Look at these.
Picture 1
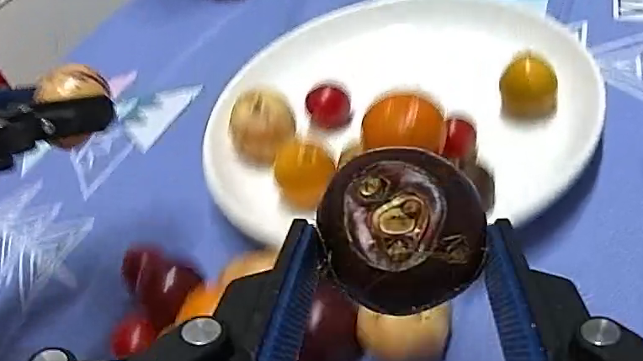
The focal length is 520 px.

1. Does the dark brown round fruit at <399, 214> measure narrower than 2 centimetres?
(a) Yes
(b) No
b
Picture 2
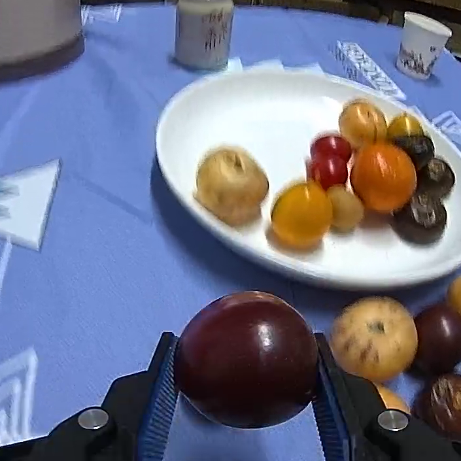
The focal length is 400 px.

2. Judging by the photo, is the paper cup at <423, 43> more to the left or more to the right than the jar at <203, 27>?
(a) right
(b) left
a
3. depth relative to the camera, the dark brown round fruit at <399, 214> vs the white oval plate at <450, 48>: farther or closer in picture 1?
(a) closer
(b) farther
a
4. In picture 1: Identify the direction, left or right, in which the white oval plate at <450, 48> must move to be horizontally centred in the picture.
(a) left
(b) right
a
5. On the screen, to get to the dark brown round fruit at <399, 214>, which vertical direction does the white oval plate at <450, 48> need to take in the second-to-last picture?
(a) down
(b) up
a
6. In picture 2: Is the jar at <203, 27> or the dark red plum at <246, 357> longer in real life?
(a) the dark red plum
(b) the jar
b
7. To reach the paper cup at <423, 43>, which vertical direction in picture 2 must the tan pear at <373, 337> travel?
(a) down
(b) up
b
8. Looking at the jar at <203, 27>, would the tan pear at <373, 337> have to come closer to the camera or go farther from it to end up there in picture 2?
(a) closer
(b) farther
b
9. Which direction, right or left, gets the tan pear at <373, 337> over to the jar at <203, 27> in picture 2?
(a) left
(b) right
a
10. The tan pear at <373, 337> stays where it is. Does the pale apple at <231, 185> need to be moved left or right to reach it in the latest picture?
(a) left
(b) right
b
